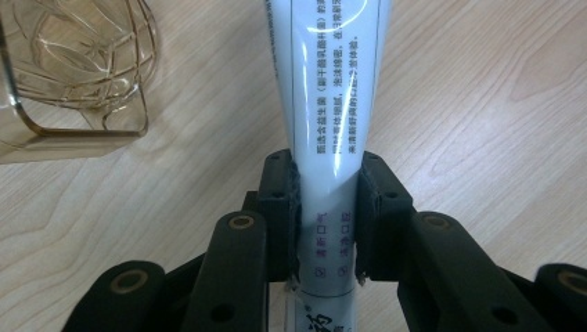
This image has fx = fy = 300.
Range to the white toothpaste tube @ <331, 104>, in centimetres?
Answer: 8.4 cm.
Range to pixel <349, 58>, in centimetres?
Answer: 8.1 cm.
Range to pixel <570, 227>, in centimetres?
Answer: 15.7 cm.
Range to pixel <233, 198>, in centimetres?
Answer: 15.8 cm.
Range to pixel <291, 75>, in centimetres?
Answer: 8.3 cm.
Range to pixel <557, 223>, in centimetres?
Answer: 15.7 cm.
